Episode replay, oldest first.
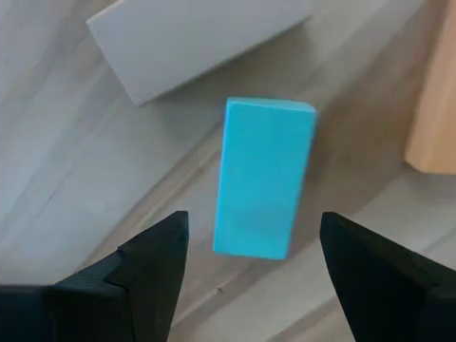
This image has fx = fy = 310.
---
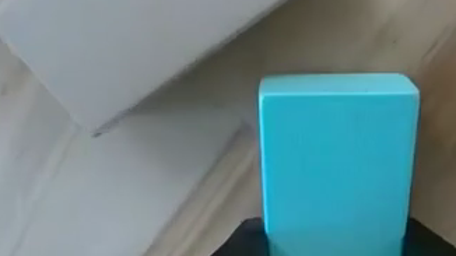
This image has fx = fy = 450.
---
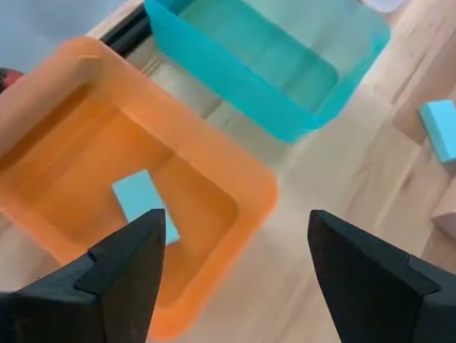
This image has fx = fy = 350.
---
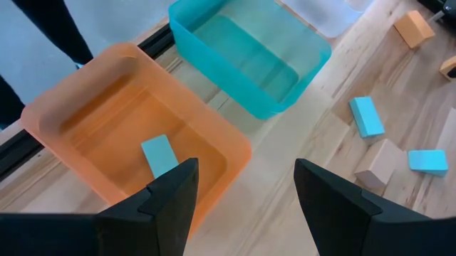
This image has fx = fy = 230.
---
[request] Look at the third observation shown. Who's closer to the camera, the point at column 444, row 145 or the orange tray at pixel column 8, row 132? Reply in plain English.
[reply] Closer: the orange tray at pixel column 8, row 132
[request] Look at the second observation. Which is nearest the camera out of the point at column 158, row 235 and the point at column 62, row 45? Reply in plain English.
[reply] That would be the point at column 62, row 45.
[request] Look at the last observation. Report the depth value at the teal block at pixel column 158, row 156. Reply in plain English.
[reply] 257 millimetres.
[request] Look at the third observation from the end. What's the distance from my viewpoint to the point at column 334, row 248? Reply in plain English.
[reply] Roughly 91 millimetres.
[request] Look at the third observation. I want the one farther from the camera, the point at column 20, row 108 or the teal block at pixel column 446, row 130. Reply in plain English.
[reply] The teal block at pixel column 446, row 130 is further away.
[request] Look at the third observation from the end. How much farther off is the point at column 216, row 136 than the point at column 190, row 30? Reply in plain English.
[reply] The point at column 216, row 136 is farther by 21 millimetres.
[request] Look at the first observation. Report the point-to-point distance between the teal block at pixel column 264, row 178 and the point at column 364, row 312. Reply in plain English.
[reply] Approximately 46 millimetres.
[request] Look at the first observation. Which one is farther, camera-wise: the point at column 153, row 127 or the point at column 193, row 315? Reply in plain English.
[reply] The point at column 193, row 315 sits farther back.
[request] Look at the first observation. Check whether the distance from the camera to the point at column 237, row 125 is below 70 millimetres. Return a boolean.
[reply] False
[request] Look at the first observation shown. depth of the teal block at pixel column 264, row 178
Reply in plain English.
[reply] 97 millimetres or so.
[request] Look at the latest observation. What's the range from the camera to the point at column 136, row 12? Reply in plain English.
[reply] That's 1246 millimetres.
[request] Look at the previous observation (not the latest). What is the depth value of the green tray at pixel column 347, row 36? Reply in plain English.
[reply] The camera is 335 millimetres from the green tray at pixel column 347, row 36.
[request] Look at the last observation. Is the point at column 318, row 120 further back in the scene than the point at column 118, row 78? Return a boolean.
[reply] True
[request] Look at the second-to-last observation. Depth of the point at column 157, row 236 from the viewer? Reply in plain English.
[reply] Roughly 92 millimetres.
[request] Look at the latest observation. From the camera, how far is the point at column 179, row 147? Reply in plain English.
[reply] It's roughly 282 millimetres from the lens.
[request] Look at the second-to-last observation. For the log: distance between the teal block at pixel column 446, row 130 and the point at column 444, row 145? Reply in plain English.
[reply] About 17 millimetres, straight-line.
